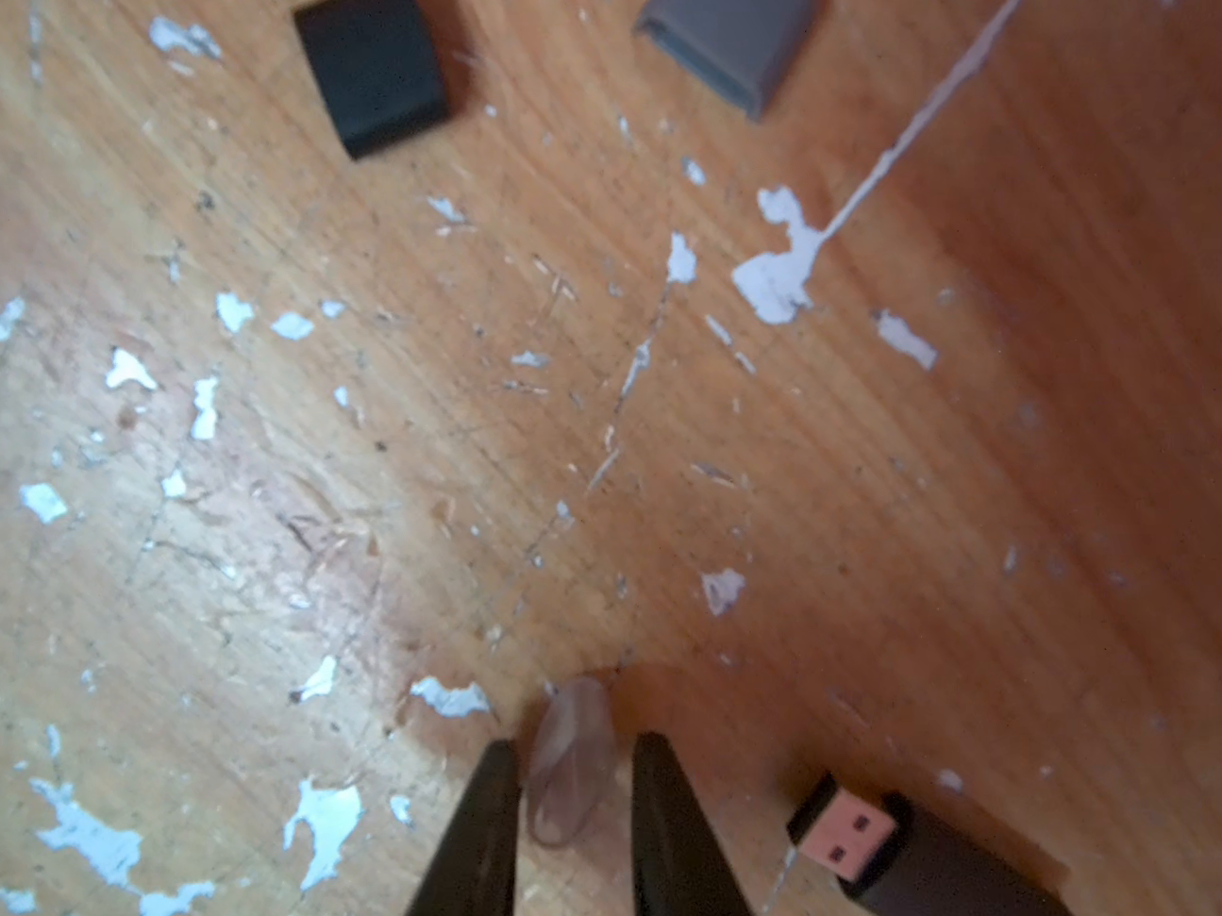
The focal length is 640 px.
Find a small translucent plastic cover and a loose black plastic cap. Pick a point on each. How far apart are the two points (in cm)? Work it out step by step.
Small translucent plastic cover: at (571, 782), depth ≈ 9.7 cm
Loose black plastic cap: at (373, 60), depth ≈ 7.7 cm
Difference across the image ≈ 9.5 cm
Depth difference = 9.7 − 7.7 = 2.0 cm
Distance = √(difference across the image² + depth difference²) = √(9.5² + 2.0²) = 9.7 cm
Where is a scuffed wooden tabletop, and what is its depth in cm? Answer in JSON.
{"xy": [1161, 353], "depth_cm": 9.3}
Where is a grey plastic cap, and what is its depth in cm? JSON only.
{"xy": [731, 8], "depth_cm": 7.9}
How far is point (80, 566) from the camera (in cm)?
9.5
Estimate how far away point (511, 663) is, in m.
0.099
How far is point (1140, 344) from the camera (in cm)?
9.3
